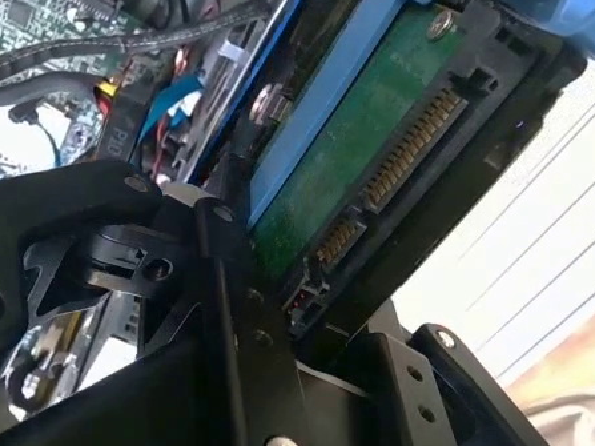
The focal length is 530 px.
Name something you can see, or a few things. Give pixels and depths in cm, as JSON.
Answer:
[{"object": "disk", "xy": [357, 160], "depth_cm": 10.6}]

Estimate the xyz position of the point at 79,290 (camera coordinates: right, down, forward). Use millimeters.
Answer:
(-43, 13, 99)

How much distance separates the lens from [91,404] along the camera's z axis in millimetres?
66

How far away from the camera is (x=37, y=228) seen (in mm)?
83

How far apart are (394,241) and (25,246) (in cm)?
6.4

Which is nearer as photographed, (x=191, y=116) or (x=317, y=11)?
(x=317, y=11)

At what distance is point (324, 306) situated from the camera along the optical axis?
4.28 inches

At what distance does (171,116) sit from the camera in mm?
263

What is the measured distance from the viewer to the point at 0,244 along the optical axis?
74mm

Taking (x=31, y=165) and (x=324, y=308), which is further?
(x=31, y=165)

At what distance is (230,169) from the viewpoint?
0.481 ft

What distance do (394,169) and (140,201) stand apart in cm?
5.1

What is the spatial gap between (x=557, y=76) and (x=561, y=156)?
309 mm

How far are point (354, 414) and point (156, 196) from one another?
2.34 inches

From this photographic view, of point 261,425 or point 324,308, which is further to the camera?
point 324,308

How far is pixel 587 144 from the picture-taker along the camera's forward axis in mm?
360

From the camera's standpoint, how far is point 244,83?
0.612ft

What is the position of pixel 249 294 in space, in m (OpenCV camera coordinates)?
(-0.009, 0.013, 0.093)
